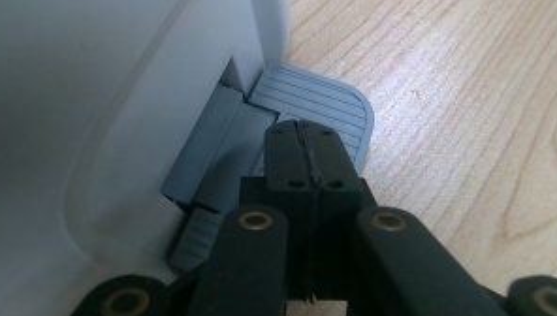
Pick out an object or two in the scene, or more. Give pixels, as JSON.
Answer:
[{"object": "grey pedal", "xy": [328, 102]}]

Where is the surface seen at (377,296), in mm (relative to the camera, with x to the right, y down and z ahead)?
(15, 21, 65)

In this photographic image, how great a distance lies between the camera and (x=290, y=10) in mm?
149

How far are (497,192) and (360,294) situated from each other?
0.066 meters

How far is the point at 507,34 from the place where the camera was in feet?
0.451

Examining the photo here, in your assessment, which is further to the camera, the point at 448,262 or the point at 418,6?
the point at 418,6

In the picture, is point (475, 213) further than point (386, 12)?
No

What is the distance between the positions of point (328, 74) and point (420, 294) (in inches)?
3.70

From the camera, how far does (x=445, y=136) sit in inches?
4.99

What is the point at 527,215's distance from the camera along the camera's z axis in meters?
0.116

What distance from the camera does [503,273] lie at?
0.111m

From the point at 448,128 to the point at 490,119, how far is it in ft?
0.042

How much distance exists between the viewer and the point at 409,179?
0.403 feet

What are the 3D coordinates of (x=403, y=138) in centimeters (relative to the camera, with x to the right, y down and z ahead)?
(3.8, -0.6, 12.8)

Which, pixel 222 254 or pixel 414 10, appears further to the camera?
pixel 414 10

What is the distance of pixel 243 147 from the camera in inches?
4.06

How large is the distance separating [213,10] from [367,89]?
6.9 centimetres

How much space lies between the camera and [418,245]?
0.065 metres
